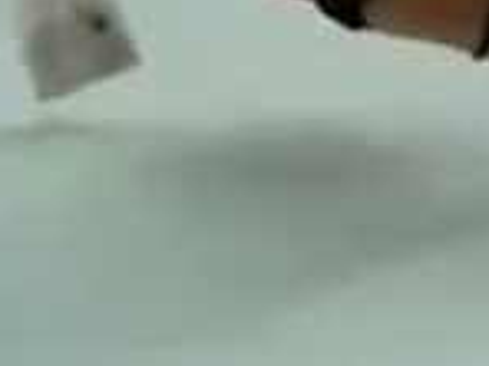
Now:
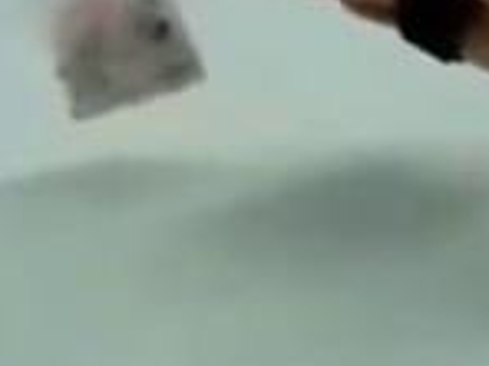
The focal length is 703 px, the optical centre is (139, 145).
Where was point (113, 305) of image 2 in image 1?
[141, 307]
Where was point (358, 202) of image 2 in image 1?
[383, 206]
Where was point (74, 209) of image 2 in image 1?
[98, 210]
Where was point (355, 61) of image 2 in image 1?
[376, 63]
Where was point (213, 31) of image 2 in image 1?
[233, 32]
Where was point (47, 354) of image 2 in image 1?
[75, 357]
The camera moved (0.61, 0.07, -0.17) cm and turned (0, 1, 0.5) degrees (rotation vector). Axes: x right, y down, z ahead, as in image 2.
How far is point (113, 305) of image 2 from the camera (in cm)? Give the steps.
Same point in image 1: (141, 307)
Lens distortion: small
With the camera's turn undone = (141, 307) rotated by (0, -1, -0.5) degrees = (130, 307)
Disparity in x = 130 - 113 = 17 px
Pixels from centre = 130 - 139 = -9 px
Depth = (focal length * move right - pixels from centre * move ahead) / disparity = (703 * 0.61 - (-9) * (-0.17)) / 17 = (428.83 - 1.53) / 17 = 427.3 / 17 = 25.1 cm
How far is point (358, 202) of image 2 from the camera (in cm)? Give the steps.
Same point in image 1: (383, 206)
Lens distortion: too large to triangulate
Depth by eye ≈ 31.8 cm
